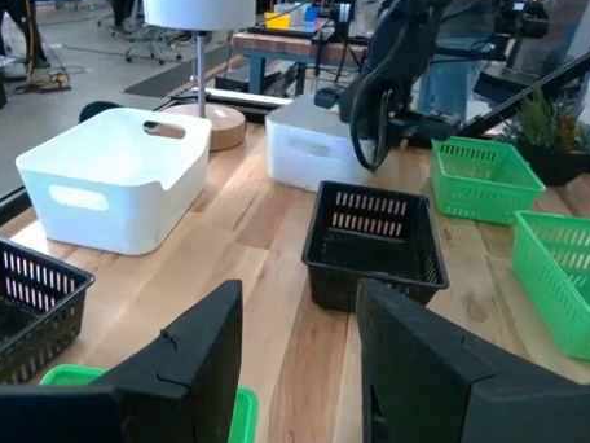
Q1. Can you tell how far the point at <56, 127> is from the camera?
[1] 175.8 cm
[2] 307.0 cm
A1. 2

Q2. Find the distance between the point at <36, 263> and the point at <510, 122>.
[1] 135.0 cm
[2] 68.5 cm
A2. 2

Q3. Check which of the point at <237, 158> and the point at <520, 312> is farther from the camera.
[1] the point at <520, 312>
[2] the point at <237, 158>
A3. 2

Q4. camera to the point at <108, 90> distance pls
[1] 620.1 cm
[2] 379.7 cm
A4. 2

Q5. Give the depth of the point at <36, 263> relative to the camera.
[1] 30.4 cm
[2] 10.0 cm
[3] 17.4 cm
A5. 1

